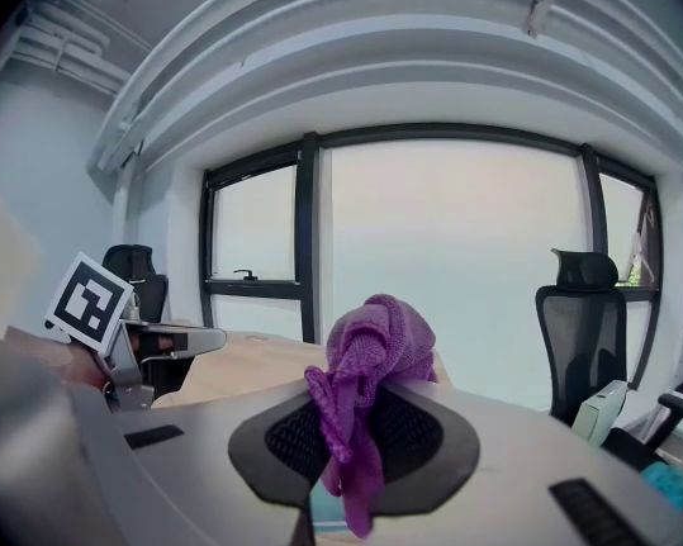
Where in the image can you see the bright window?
[455, 266]

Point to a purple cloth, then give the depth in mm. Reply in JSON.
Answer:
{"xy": [371, 366], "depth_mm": 85}

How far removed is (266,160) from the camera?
1063 millimetres

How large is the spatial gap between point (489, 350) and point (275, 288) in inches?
49.17

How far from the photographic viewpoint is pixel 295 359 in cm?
56.0

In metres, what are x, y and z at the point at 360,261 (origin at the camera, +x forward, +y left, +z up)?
(1.006, -0.100, 0.060)

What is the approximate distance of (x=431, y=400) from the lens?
2.59 inches

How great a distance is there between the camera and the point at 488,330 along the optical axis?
79.5cm

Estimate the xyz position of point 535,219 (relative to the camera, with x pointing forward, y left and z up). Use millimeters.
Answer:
(683, -989, 291)

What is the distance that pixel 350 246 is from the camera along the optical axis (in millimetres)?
1019

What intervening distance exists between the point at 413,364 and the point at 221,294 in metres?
1.484

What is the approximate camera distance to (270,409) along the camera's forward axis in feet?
0.209

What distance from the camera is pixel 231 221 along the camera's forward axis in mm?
1260

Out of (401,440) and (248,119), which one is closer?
(401,440)

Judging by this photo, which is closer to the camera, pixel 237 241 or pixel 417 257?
pixel 417 257

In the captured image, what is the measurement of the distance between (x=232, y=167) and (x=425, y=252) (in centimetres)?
136.2

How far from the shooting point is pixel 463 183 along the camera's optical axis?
2.654 ft

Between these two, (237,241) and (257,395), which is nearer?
(257,395)

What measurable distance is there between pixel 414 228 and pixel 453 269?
0.922ft
